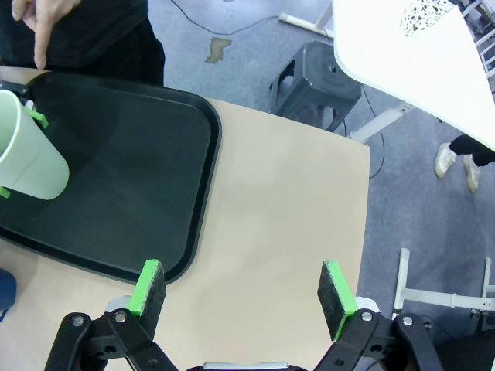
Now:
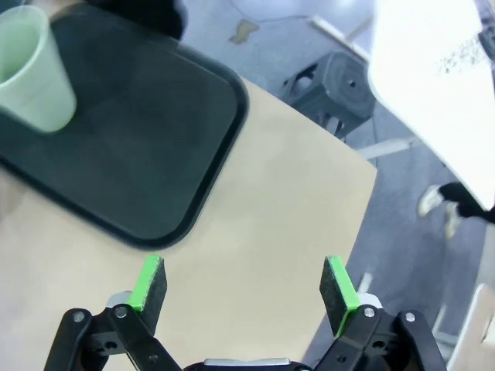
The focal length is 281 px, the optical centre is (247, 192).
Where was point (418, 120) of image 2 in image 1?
[399, 86]
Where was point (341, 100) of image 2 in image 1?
[327, 88]
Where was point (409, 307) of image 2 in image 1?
[454, 270]
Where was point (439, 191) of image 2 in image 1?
[450, 147]
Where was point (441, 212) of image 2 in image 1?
[459, 168]
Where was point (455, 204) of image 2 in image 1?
[470, 156]
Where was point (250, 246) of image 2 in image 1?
[261, 256]
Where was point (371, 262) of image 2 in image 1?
[405, 236]
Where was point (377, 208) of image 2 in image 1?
[395, 182]
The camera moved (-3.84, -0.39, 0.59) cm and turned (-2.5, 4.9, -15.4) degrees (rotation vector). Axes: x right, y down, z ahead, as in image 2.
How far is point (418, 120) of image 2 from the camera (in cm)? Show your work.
Match in image 1: (399, 86)
Lens distortion: too large to triangulate
Depth ~ 50.0 cm
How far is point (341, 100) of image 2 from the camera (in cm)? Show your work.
Match in image 1: (327, 88)
Lens distortion: too large to triangulate
Depth ~ 97.6 cm
